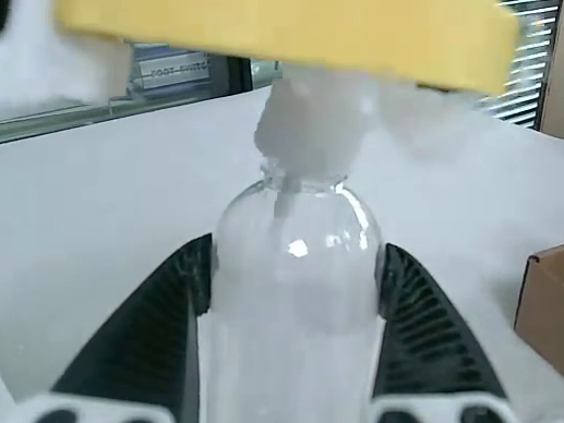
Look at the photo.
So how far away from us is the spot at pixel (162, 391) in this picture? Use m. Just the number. 0.086
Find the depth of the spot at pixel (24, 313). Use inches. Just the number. 12.4
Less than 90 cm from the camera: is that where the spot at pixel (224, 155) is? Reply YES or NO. YES
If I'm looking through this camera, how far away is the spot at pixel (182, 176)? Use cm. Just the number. 49.3
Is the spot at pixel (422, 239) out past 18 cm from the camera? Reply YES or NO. YES
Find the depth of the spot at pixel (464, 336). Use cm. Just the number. 9.5
